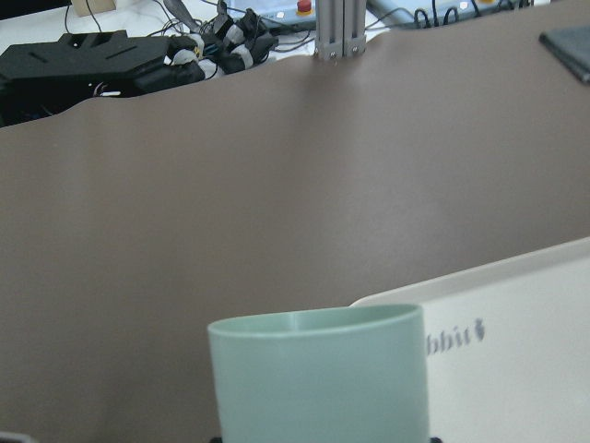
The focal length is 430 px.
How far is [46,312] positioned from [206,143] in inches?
9.79

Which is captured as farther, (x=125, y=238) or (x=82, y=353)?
(x=125, y=238)

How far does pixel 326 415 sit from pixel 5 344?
0.354 m

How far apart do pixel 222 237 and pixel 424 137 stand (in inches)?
10.06

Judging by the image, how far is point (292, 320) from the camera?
18.4 centimetres

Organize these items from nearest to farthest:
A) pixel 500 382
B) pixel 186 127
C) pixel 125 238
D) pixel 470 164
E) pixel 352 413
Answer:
1. pixel 352 413
2. pixel 500 382
3. pixel 125 238
4. pixel 470 164
5. pixel 186 127

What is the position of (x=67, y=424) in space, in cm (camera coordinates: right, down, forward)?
(-16.8, 14.7, 31.4)

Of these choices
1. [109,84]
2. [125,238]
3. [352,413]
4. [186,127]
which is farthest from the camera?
[109,84]

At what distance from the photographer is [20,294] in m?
0.393

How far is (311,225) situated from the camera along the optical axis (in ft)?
1.372

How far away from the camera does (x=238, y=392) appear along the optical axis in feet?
0.417

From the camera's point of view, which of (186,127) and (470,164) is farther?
(186,127)

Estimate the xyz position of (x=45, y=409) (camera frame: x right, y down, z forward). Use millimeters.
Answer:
(-189, 140, 323)

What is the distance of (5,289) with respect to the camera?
399 mm

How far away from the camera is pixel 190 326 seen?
35.8 centimetres

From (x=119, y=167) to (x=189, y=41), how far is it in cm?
34.9

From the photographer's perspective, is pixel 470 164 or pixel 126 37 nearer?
pixel 470 164

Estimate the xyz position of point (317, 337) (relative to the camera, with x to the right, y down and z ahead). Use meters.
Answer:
(0.006, 0.031, 0.117)

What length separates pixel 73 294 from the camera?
1.277 feet

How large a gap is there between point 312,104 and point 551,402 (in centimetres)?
40.4

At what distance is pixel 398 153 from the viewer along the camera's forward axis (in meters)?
0.476

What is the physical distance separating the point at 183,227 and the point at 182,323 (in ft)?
0.350

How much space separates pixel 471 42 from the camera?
614 millimetres
